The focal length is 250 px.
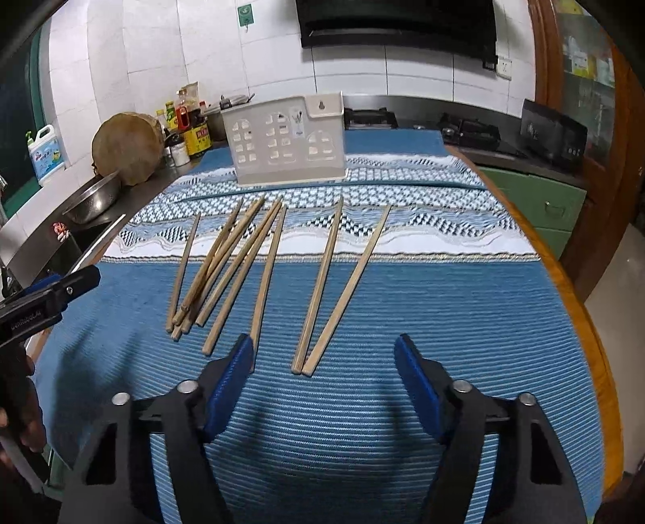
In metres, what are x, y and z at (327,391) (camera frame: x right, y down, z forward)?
(0.004, 0.078, 0.153)

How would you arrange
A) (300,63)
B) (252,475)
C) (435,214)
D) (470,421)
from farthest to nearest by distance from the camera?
(300,63) → (435,214) → (252,475) → (470,421)

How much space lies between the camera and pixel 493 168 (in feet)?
1.935

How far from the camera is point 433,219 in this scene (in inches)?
10.97

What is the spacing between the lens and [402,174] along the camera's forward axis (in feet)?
1.216

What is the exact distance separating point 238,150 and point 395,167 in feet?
0.893

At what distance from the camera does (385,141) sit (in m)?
0.511

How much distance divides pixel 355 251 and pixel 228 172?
1.312 ft

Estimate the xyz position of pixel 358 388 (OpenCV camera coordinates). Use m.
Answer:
(0.025, 0.076, 0.152)

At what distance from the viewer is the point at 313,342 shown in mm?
181

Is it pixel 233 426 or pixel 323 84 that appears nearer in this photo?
pixel 233 426

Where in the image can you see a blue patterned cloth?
(403, 290)

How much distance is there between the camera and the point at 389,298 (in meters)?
0.204

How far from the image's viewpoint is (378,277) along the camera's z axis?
0.222 m

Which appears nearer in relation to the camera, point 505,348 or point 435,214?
point 505,348

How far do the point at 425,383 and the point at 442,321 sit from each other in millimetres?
119

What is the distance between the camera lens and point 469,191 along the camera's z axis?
328mm

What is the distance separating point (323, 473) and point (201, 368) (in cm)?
12.1
